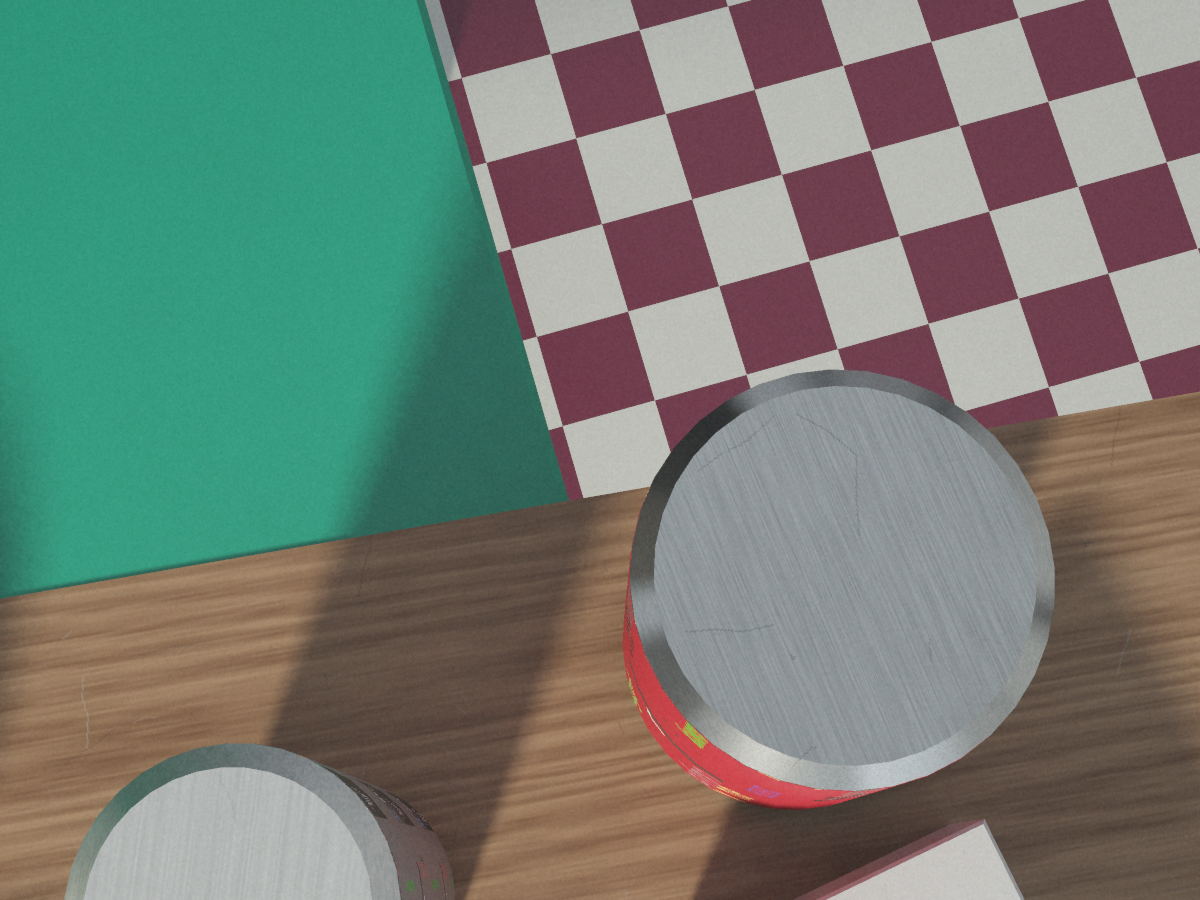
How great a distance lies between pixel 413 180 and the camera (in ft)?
1.59

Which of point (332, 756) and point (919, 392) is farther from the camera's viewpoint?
point (332, 756)

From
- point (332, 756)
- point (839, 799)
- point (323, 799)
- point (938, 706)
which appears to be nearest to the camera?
point (323, 799)

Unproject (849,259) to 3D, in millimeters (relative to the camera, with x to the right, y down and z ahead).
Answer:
(157, -120, 1298)

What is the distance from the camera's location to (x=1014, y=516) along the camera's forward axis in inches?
14.03

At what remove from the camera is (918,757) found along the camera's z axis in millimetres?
349

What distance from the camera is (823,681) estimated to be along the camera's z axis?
1.150ft

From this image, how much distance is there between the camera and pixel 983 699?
0.35 m

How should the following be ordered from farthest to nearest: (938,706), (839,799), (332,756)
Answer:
(332,756) → (839,799) → (938,706)

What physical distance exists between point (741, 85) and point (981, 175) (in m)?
0.16

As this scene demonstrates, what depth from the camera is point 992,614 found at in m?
0.35

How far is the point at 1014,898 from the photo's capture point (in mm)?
410

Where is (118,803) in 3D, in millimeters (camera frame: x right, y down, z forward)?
(-76, 56, 325)

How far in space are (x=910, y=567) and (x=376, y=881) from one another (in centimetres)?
10.6

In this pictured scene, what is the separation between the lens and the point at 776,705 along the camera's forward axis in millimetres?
350

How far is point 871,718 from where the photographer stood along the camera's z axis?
34.9 cm

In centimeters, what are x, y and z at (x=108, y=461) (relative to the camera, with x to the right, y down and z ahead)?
(-11.2, 0.3, 47.1)

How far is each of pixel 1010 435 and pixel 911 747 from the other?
0.462 feet

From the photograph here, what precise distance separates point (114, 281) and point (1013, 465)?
22.4cm

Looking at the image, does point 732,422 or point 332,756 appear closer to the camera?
point 732,422

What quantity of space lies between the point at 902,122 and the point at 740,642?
1.01 metres

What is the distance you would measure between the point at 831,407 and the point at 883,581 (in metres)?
0.03
